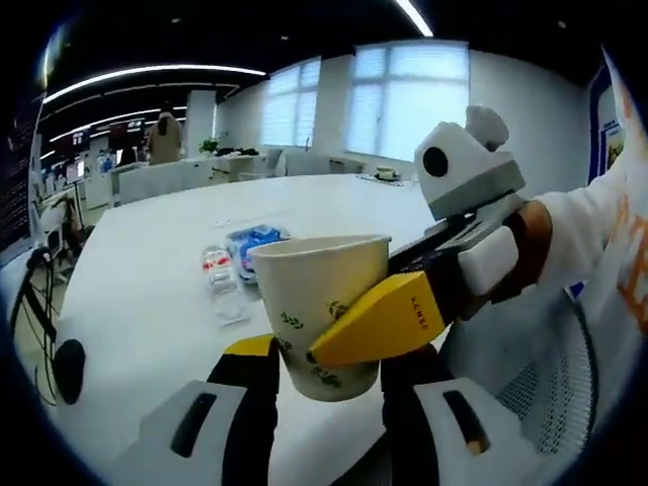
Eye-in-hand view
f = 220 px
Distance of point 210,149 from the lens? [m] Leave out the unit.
2.99
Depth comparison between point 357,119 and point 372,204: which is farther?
point 357,119
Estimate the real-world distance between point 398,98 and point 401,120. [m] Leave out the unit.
0.32
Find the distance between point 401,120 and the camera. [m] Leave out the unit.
2.28
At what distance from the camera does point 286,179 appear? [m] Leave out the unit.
1.26
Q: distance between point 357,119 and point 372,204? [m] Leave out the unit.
2.35
